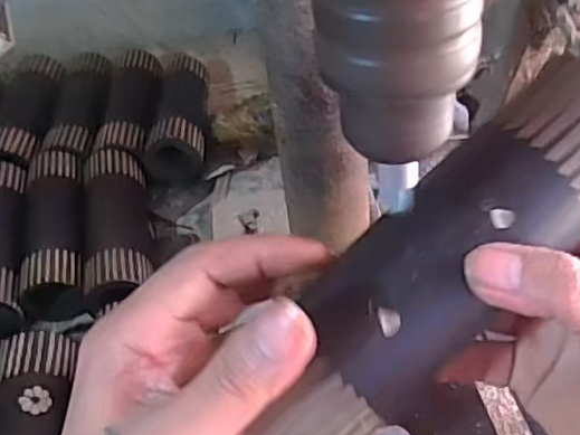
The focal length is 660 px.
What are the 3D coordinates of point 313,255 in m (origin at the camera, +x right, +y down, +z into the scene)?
(0.009, 0.014, 0.249)

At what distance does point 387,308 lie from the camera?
22.5cm

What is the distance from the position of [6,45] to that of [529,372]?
26.2 centimetres

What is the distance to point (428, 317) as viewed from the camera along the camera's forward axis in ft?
0.754

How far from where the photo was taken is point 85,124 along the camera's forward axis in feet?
2.313

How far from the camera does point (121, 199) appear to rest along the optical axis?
61.3 centimetres

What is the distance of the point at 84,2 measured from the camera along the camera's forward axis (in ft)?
2.885

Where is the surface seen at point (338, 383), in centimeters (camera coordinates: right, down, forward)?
(1.6, 5.6, 22.4)

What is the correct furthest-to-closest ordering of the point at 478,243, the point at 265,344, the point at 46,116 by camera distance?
the point at 46,116 → the point at 478,243 → the point at 265,344

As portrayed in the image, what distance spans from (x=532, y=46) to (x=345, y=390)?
1.324 ft

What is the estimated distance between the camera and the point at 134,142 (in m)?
0.683

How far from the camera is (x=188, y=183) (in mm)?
680

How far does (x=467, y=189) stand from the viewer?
0.233 m

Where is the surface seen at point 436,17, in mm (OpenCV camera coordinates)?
(34, -46, 152)

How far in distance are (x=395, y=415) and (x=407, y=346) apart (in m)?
0.027

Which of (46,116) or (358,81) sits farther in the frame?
(46,116)

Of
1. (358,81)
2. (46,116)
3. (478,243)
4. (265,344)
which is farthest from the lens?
(46,116)

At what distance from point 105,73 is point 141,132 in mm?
116

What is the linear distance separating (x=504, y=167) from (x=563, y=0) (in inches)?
11.10

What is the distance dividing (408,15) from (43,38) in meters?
0.806

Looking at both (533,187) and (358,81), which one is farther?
(533,187)

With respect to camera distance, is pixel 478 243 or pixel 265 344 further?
pixel 478 243

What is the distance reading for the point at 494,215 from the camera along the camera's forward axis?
0.739 ft
